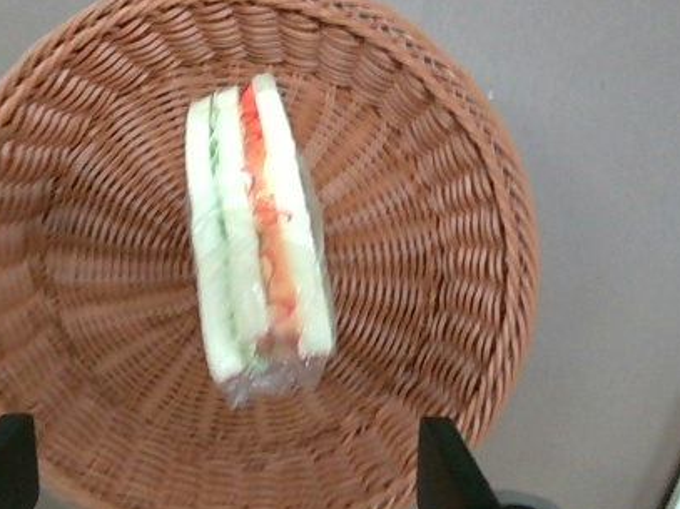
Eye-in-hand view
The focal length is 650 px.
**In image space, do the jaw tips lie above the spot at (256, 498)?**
yes

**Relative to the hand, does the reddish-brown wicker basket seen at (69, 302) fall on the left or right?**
left

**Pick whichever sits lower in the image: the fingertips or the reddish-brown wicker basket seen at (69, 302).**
the fingertips

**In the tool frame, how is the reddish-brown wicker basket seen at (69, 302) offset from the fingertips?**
left by 10.4 cm, down by 2.7 cm, forward by 19.6 cm

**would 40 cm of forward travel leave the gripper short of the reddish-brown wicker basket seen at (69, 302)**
no

